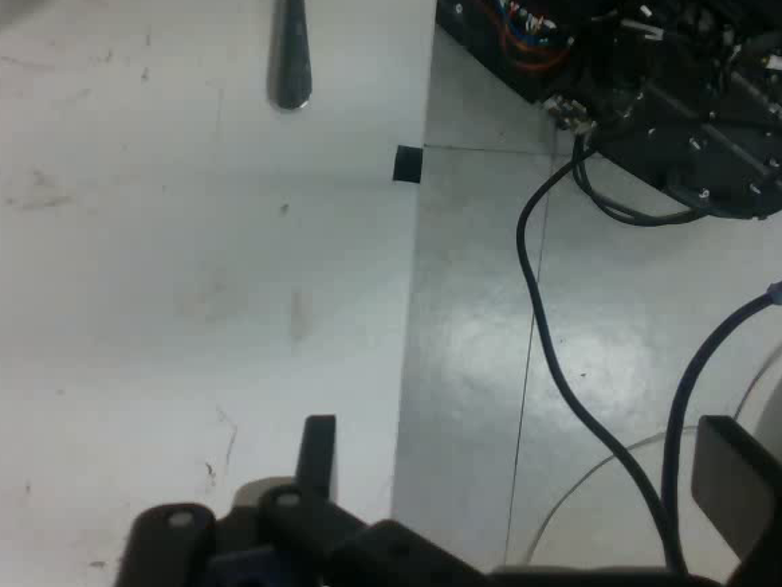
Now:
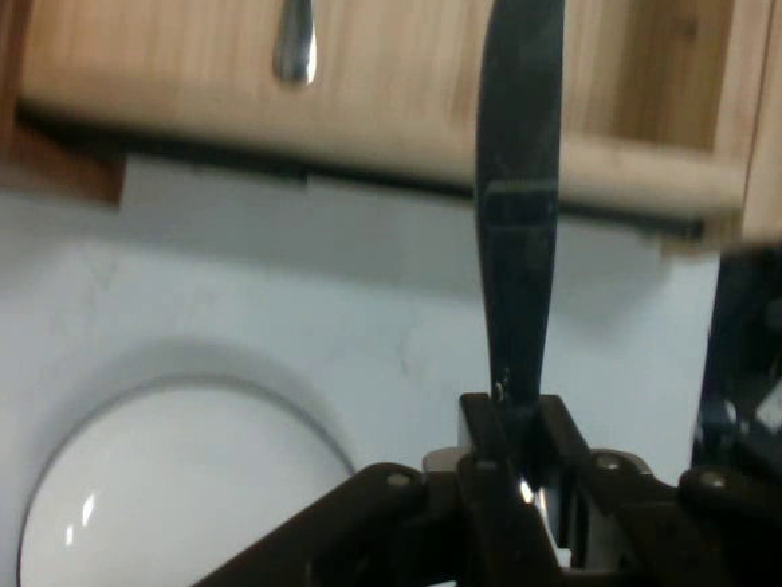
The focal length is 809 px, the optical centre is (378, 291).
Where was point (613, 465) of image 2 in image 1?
out of view
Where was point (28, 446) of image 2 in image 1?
out of view
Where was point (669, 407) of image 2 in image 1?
out of view
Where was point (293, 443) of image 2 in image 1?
out of view
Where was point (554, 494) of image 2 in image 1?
out of view
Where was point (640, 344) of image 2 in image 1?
out of view
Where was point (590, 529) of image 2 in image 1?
out of view
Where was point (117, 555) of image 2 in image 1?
out of view
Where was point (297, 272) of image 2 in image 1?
out of view
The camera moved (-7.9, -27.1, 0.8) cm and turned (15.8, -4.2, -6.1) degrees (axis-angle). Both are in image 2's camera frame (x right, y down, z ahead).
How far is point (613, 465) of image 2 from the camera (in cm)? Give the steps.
Match in image 1: out of view, so can't triangulate
Depth by eye ≈ 13.8 cm
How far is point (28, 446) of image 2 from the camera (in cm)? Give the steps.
Match in image 1: out of view, so can't triangulate
Depth by eye ≈ 43.9 cm
